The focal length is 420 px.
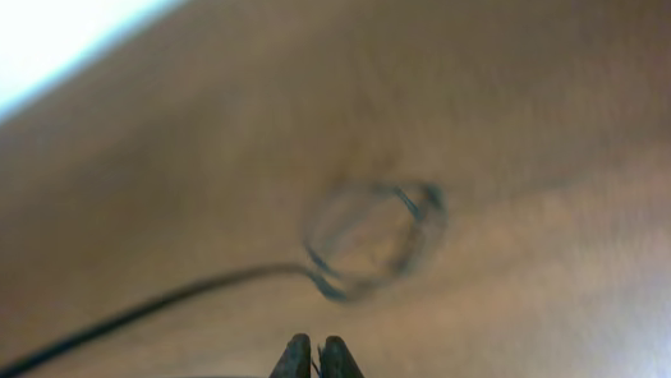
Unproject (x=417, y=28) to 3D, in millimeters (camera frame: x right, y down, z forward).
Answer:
(87, -172, 453)

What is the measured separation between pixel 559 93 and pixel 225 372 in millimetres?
462

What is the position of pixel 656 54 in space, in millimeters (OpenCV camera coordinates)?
(285, -120, 379)

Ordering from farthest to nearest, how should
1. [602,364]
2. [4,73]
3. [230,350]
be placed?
[4,73], [230,350], [602,364]

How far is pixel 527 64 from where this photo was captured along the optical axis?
1.355ft

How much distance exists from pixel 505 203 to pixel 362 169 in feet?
0.484

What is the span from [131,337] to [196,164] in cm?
24.2

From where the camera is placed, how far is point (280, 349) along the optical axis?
0.455 meters

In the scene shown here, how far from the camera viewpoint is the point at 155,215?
1.752 feet

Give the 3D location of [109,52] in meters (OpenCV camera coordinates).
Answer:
(-0.330, -0.199, 0.599)

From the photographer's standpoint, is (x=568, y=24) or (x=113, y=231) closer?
(x=568, y=24)

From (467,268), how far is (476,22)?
0.251 m

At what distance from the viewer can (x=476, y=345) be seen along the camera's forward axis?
1.288ft

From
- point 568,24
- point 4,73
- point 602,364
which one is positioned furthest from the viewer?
point 4,73

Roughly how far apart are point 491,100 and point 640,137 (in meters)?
0.131

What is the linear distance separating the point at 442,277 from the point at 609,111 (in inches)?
8.44

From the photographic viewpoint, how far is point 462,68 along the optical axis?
17.03 inches

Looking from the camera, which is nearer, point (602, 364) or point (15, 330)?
point (602, 364)

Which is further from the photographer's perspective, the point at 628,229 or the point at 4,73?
the point at 4,73

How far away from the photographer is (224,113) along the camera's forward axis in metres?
0.520

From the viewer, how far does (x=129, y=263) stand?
0.538 meters

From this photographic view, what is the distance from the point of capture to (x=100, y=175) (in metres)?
0.575

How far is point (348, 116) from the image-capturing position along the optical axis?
0.466 metres
